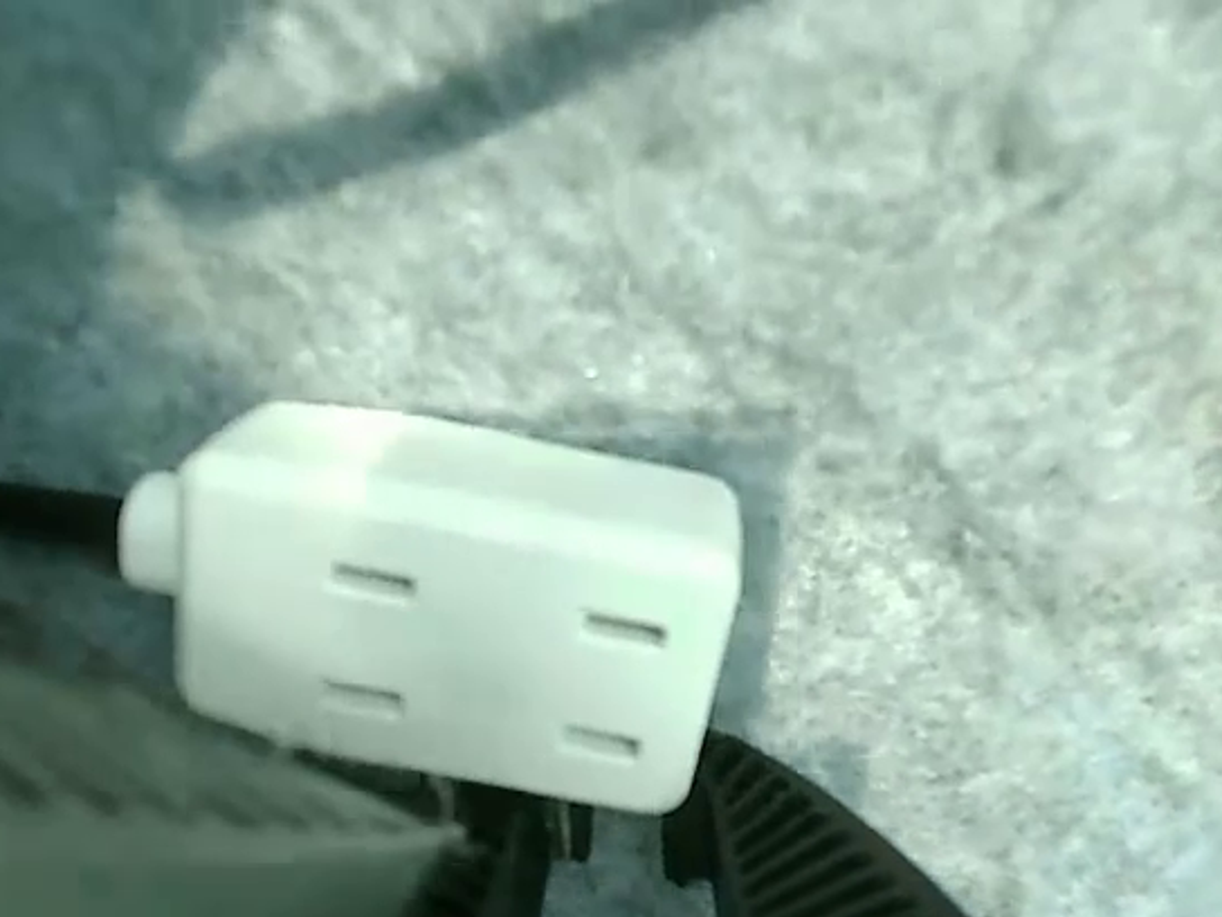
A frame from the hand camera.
| the white plug at pixel 441,596 real-world length | 5 cm |
| the white plug at pixel 441,596 est. width | 3 cm |
